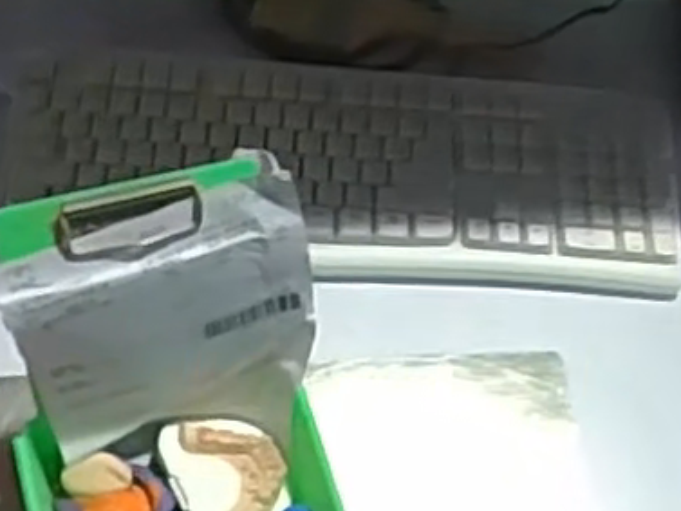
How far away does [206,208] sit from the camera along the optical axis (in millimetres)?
566

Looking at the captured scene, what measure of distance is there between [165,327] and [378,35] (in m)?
0.333

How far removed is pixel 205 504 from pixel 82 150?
0.249 meters

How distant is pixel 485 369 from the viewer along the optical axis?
2.428ft

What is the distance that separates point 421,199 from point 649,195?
14.6cm

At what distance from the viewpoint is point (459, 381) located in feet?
2.391

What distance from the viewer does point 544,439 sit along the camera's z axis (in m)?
0.714

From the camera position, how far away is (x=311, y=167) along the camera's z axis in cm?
77.7

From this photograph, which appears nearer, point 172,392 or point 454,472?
point 172,392

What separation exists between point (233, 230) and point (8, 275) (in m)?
0.105

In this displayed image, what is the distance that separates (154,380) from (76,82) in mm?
249

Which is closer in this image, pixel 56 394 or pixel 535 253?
pixel 56 394

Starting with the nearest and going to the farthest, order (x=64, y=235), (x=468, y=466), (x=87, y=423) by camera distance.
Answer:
1. (x=64, y=235)
2. (x=87, y=423)
3. (x=468, y=466)

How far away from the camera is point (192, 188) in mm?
561

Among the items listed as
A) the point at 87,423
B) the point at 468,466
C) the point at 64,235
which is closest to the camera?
the point at 64,235

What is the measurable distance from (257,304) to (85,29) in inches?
11.76

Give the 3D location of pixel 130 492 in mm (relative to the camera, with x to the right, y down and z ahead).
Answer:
(-111, 125, 644)

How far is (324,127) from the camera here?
0.791m

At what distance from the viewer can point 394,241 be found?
0.756 metres

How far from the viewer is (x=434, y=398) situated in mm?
736

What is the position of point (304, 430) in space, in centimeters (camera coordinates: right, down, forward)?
(-1.9, 9.3, 65.4)

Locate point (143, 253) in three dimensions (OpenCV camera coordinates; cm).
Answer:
(-9.1, -0.1, 56.3)

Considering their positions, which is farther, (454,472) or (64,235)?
(454,472)
